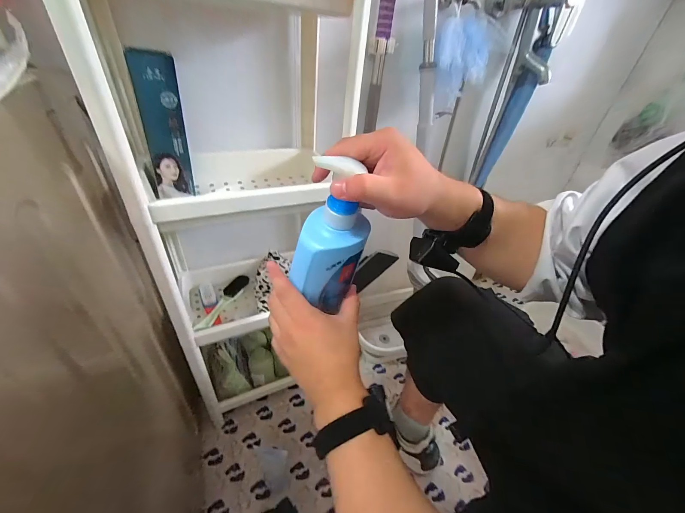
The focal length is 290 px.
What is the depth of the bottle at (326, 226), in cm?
31.8
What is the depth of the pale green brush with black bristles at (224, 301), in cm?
73.3
